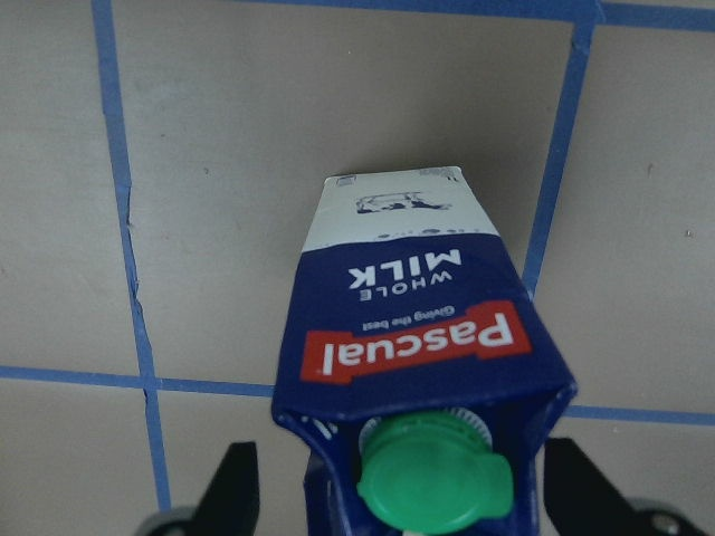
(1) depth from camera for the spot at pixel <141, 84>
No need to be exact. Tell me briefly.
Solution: Close to 27 cm.
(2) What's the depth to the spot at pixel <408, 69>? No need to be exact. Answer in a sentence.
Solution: It's 26 cm away.
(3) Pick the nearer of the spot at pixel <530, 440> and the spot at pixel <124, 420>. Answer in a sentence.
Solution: The spot at pixel <530, 440> sits closer.
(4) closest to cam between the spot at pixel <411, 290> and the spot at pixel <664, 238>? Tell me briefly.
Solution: The spot at pixel <411, 290>, it seems.
